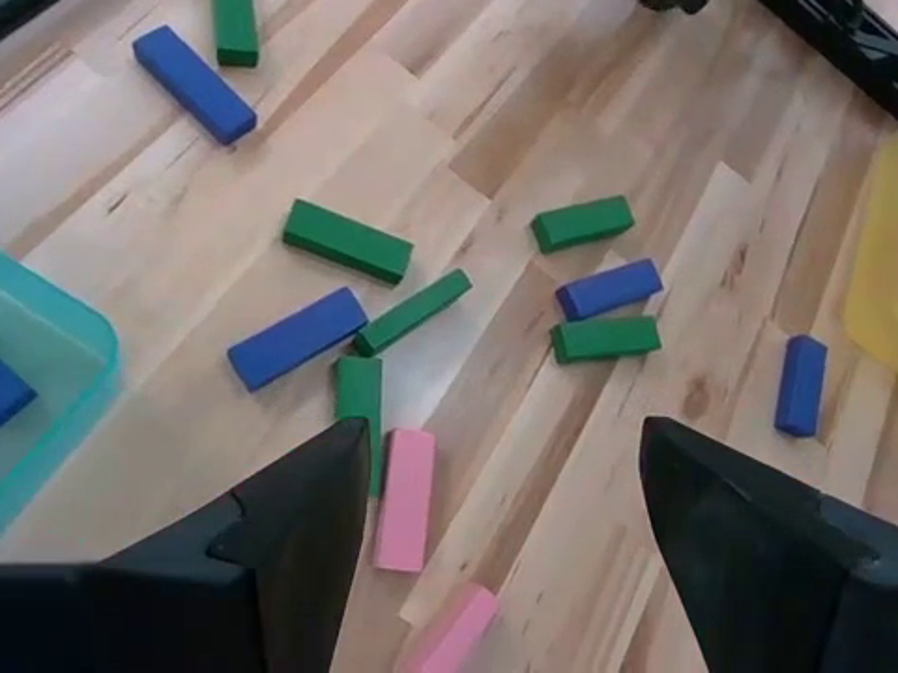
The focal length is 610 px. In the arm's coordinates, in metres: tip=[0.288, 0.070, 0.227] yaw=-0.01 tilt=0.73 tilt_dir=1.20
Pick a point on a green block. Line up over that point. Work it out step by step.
Green block: at (350, 243)
Where the gripper would land: (343, 513)
Gap right in the image ≈ -0.008 m
Gap up in the image ≈ 0.152 m
Image right, in the arm's axes = (cos(yaw), sin(yaw)) = (cos(-0.01), sin(-0.01)) = (1.000, -0.010)
Image up, in the arm's axes = (-sin(yaw), cos(yaw)) = (0.010, 1.000)
Move = gap right · image right + gap up · image up = -0.008 · (1.000, -0.010) + 0.152 · (0.010, 1.000) = (-0.006, 0.152) m
Target = tip + move = (0.288, 0.070) + (-0.006, 0.152) = (0.282, 0.222) m
Length of the move = √((-0.006)² + 0.152²) = 0.152 m
Lined up before the move (within 0.02 m)? 0.152 ≥ 0.02, so no
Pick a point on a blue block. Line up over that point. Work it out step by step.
Blue block: at (167, 57)
Where the gripper would land: (343, 513)
Gap right in the image ≈ -0.121 m
Gap up in the image ≈ 0.253 m
Image right, in the arm's axes = (cos(yaw), sin(yaw)) = (cos(-0.01), sin(-0.01)) = (1.000, -0.010)
Image up, in the arm's axes = (-sin(yaw), cos(yaw)) = (0.010, 1.000)
Move = gap right · image right + gap up · image up = -0.121 · (1.000, -0.010) + 0.253 · (0.010, 1.000) = (-0.118, 0.254) m
Target = tip + move = (0.288, 0.070) + (-0.118, 0.254) = (0.170, 0.324) m
Length of the move = √((-0.118)² + 0.254²) = 0.280 m
Lined up before the move (within 0.02 m)? 0.280 ≥ 0.02, so no
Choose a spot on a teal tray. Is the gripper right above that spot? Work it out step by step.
Teal tray: at (51, 337)
Where the gripper would land: (343, 513)
Gap right in the image ≈ -0.153 m
Gap up in the image ≈ 0.082 m
Image right, in the arm's axes = (cos(yaw), sin(yaw)) = (cos(-0.01), sin(-0.01)) = (1.000, -0.010)
Image up, in the arm's axes = (-sin(yaw), cos(yaw)) = (0.010, 1.000)
Move = gap right · image right + gap up · image up = -0.153 · (1.000, -0.010) + 0.082 · (0.010, 1.000) = (-0.152, 0.084) m
Target = tip + move = (0.288, 0.070) + (-0.152, 0.084) = (0.136, 0.154) m
Length of the move = √((-0.152)² + 0.084²) = 0.174 m
Lined up (within 0.02 m)? 0.174 ≥ 0.02, so no
